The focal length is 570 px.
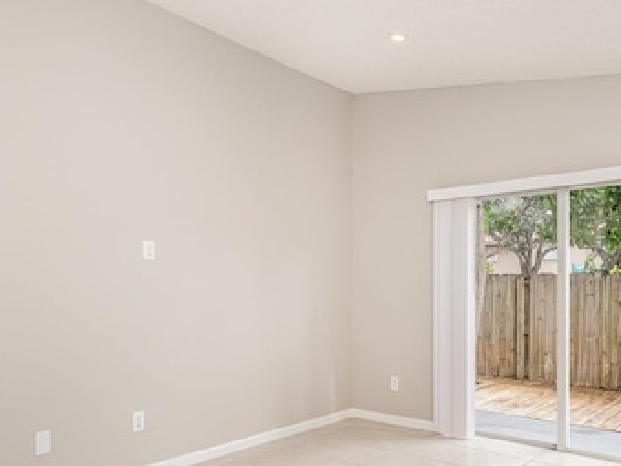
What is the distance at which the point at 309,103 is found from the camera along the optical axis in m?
4.87

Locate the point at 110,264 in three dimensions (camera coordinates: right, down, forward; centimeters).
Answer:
(-117, 19, 340)

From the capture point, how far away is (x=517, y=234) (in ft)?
14.4

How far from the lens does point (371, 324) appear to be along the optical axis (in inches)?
196

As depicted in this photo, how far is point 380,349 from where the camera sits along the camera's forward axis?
491cm

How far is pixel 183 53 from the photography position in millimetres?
3901

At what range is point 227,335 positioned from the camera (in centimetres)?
405

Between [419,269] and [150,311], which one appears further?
[419,269]

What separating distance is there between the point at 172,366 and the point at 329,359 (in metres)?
1.62

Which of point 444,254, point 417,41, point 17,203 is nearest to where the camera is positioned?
point 17,203

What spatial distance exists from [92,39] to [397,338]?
315 cm

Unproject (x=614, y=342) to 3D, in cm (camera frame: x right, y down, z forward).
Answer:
(221, 80, 392)

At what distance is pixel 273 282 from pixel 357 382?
1343mm

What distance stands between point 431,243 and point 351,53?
162 centimetres

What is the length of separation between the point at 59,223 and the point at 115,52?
3.58 ft

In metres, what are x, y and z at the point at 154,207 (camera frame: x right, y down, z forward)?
(-0.97, -0.15, 3.67)

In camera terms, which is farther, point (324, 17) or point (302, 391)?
point (302, 391)

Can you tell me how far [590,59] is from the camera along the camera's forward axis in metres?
3.64

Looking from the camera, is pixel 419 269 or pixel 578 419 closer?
pixel 578 419

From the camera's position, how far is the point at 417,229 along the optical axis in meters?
4.78

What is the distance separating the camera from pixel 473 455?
12.6 ft

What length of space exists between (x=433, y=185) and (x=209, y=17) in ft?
7.00

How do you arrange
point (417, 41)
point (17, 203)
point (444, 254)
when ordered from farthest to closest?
point (444, 254) → point (417, 41) → point (17, 203)
